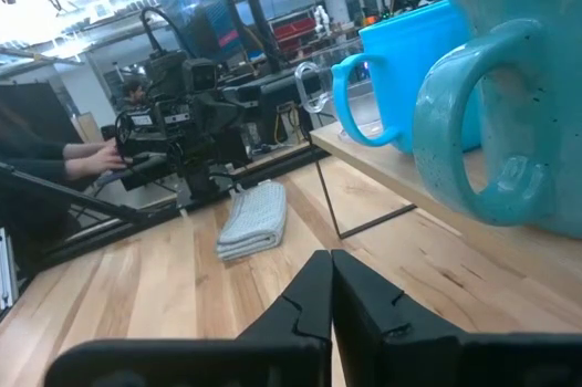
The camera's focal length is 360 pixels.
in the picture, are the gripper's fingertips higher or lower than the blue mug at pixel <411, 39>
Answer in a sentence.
In the picture, the gripper's fingertips appear lower than the blue mug at pixel <411, 39>.
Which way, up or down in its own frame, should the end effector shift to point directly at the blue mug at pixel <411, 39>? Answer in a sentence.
In the tool frame, pointing straight at the blue mug at pixel <411, 39> requires the gripper to move up.
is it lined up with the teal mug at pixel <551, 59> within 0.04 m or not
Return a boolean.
False
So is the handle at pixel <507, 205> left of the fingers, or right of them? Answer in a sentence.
In the photo, the handle at pixel <507, 205> is found to the right of the gripper.
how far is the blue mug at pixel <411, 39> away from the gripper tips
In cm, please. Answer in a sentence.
The blue mug at pixel <411, 39> sits 15.3 cm from the gripper's fingertips.
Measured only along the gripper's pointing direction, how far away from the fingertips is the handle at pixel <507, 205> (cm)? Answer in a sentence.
The handle at pixel <507, 205> lies ahead of the gripper tips, along the gripper axis, by 2.3 cm.
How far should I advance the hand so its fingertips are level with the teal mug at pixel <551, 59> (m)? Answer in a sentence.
The approach-axis offset between the TCP and the teal mug at pixel <551, 59> is 0.020 m.
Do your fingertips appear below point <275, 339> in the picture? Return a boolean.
False.
